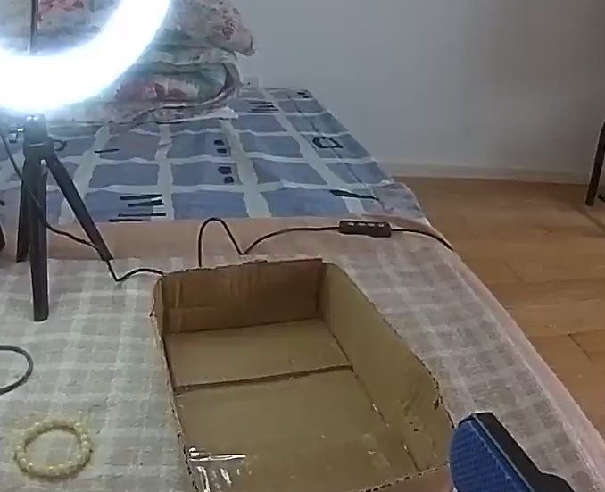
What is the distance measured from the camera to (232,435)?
1.270 feet

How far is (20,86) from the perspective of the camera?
1.486 feet

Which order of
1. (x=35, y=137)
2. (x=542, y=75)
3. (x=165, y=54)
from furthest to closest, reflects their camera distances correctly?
(x=542, y=75) > (x=165, y=54) > (x=35, y=137)

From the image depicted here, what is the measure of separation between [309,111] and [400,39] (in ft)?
1.79

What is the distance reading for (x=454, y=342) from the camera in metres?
0.51

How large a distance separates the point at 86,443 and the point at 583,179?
225.0 cm

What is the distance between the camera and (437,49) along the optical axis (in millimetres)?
1776

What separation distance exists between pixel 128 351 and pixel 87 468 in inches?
5.54

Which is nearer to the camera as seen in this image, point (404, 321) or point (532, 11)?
point (404, 321)

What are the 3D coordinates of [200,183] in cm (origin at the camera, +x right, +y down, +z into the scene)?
(-16.8, -10.4, 89.9)

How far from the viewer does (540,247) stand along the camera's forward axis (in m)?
1.53

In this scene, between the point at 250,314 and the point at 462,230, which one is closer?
the point at 250,314

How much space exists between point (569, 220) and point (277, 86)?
1.08 m

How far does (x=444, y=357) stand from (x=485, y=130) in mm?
1642

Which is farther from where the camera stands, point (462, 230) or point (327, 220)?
point (462, 230)

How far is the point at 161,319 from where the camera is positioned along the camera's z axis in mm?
455

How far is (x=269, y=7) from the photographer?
1621 millimetres

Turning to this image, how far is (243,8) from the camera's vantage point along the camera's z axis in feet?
5.27

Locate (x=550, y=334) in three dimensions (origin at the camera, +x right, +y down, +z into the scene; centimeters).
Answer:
(55.9, 19.2, 113.3)

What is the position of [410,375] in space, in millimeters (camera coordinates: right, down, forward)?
(82, 95, 396)

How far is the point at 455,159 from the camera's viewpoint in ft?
6.48

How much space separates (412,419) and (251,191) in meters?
0.56

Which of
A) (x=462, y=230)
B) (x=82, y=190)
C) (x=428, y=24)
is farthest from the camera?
(x=428, y=24)
